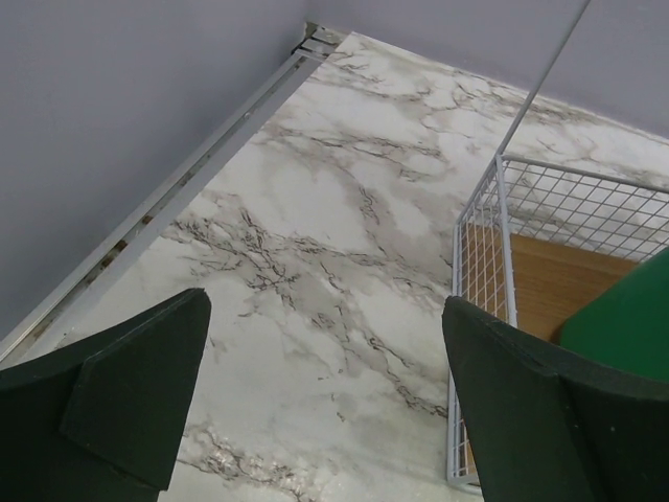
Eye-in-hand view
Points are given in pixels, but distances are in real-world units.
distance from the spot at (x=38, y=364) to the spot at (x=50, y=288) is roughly 254 mm
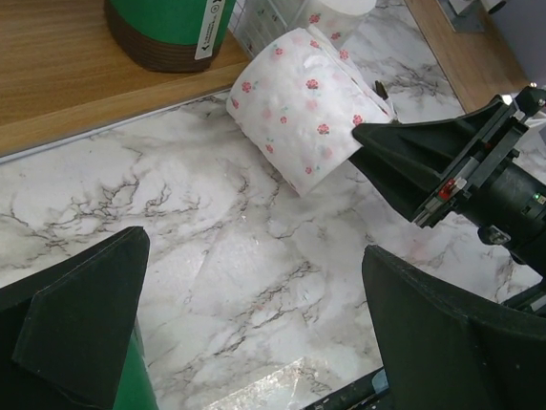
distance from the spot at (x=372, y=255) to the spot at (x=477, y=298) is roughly 46 mm
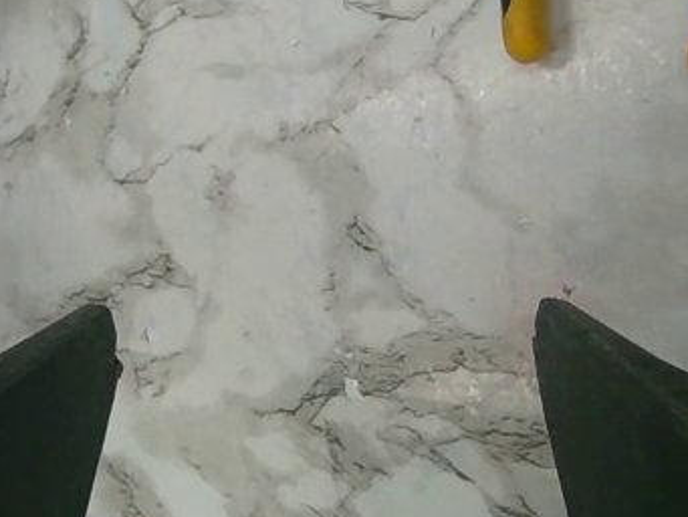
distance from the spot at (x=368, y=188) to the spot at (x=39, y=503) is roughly 155 mm
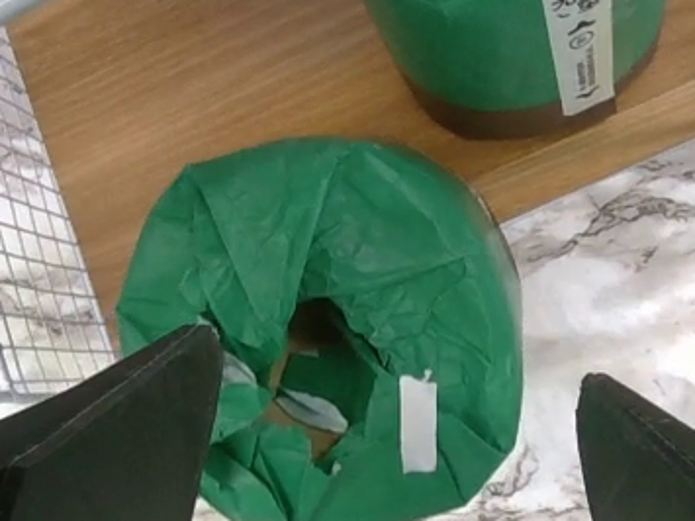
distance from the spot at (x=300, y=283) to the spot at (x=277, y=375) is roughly 27 mm
